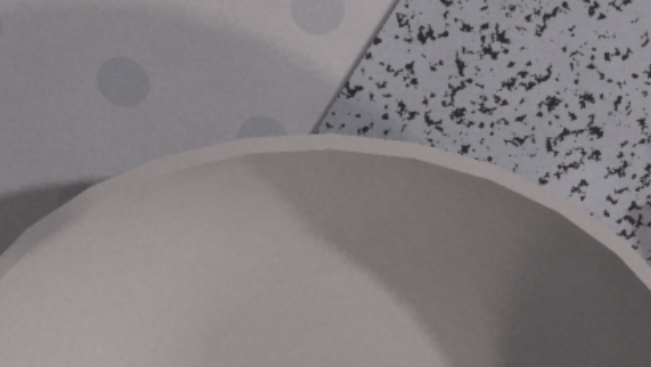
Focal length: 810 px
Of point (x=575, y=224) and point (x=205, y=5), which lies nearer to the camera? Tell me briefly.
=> Should be point (x=575, y=224).
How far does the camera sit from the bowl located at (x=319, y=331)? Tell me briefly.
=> 20.6 centimetres from the camera.
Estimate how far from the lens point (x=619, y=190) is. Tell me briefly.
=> About 19.0 centimetres from the camera.
